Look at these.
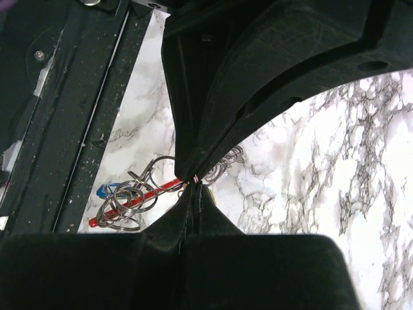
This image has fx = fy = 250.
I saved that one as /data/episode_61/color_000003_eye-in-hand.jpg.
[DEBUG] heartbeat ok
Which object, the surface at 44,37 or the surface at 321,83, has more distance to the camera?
the surface at 44,37
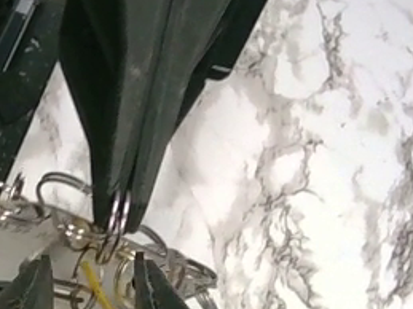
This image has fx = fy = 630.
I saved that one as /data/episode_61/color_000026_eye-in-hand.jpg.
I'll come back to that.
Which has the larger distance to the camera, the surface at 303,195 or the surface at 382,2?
the surface at 382,2
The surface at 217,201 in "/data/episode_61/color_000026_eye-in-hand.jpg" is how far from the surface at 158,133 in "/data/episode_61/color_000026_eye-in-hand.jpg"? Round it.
roughly 12 inches
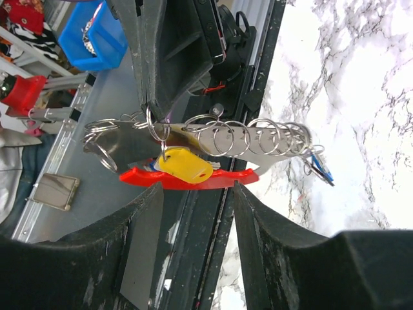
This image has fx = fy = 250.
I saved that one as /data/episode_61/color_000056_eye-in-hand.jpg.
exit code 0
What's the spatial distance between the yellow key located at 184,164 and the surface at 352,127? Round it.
roughly 11 inches
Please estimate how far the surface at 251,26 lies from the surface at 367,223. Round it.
roughly 16 inches
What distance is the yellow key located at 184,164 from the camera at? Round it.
roughly 6 inches
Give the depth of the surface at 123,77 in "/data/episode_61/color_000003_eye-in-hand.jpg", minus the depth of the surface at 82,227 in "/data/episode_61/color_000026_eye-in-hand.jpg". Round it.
7 inches
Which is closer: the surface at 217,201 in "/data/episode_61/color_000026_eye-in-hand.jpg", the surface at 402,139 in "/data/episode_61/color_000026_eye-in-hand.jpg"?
the surface at 217,201 in "/data/episode_61/color_000026_eye-in-hand.jpg"
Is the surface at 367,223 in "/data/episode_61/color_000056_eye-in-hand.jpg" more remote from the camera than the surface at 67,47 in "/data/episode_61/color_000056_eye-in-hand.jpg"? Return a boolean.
false
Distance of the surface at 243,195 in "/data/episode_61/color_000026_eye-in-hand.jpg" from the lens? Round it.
roughly 18 inches
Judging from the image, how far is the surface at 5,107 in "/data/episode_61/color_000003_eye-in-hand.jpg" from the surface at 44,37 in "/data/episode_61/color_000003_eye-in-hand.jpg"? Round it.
roughly 4 inches
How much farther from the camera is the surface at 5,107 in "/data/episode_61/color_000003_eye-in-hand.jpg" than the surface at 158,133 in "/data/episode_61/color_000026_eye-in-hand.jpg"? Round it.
6 inches
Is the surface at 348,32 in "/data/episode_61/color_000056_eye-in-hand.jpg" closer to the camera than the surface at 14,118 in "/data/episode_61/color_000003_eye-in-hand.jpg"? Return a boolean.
false
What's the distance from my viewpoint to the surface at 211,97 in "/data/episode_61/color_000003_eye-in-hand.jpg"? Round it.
roughly 4 inches
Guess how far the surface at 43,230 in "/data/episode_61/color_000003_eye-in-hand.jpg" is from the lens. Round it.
roughly 12 inches
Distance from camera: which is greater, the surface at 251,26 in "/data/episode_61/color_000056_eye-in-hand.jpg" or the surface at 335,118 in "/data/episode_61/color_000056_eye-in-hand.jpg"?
the surface at 251,26 in "/data/episode_61/color_000056_eye-in-hand.jpg"
